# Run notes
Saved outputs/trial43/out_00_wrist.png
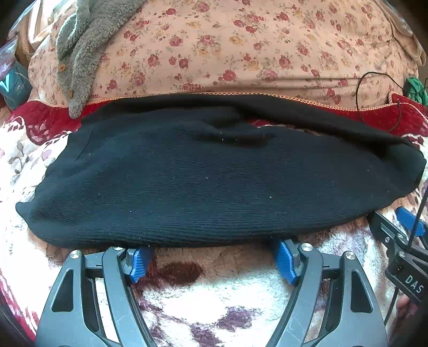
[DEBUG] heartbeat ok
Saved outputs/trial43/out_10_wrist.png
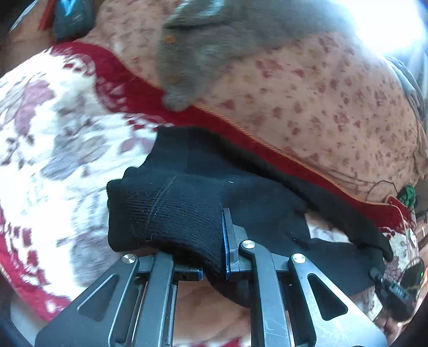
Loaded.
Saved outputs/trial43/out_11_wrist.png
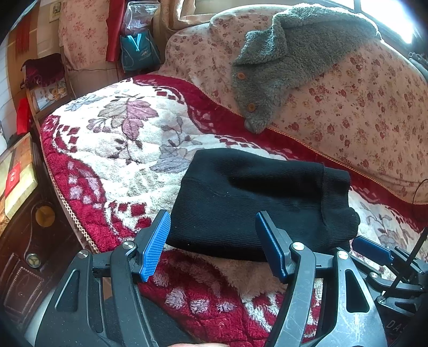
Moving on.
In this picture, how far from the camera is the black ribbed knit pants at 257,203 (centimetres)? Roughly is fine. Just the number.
19

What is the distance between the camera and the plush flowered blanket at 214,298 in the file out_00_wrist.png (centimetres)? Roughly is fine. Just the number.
8

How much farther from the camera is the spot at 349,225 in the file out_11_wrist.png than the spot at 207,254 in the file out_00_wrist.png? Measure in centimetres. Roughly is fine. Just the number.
4

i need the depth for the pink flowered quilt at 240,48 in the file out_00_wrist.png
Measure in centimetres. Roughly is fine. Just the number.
24

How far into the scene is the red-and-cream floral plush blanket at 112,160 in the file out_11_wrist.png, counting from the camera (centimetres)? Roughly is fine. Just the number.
29

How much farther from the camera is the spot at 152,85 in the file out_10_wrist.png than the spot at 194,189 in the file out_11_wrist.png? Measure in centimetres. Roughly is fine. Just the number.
16

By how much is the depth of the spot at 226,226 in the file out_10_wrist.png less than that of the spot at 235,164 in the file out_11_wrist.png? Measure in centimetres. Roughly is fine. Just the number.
12

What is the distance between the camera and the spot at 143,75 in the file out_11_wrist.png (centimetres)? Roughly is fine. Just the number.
55

